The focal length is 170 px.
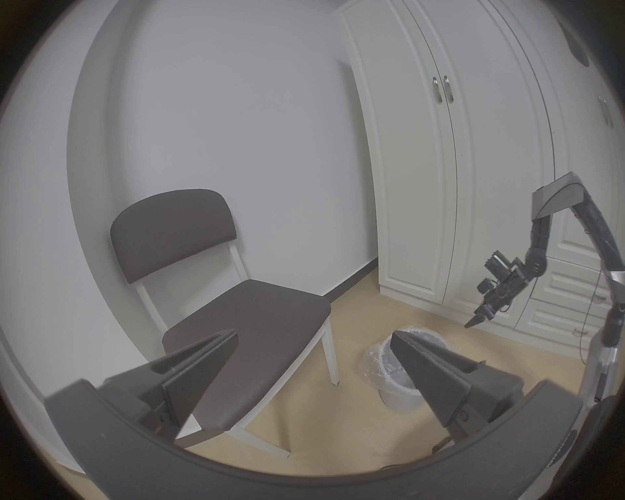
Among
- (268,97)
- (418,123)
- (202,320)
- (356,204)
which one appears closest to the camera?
(202,320)

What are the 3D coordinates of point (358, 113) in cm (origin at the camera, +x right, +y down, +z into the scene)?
(31.6, -94.7, 94.1)

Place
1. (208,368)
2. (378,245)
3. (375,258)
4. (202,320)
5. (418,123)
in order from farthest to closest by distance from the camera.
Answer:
(375,258) > (378,245) > (418,123) > (202,320) > (208,368)

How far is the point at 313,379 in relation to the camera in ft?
1.972

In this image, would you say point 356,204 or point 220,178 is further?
point 356,204

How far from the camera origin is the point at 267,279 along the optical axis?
75.5cm

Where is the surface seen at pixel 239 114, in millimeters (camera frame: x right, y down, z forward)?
(-291, -545, 527)

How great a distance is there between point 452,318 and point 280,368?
3.020 feet

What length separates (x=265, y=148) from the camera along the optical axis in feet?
2.072

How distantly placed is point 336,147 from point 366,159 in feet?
1.046

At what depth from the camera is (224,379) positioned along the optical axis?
23.7 cm

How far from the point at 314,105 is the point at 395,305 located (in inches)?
48.28

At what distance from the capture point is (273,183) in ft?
2.257

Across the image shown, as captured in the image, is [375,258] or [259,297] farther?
[375,258]

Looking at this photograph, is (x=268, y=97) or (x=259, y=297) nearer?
(x=259, y=297)

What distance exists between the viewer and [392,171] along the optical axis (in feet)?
2.296

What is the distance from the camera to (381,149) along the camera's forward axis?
0.691 metres

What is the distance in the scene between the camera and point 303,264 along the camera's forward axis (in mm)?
875

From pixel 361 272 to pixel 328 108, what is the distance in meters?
1.118

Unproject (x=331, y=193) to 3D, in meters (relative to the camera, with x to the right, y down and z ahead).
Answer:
(0.107, -0.319, 0.912)

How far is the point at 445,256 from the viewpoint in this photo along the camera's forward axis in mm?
639

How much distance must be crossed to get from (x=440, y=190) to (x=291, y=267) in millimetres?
760

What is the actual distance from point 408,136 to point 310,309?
2.549 feet
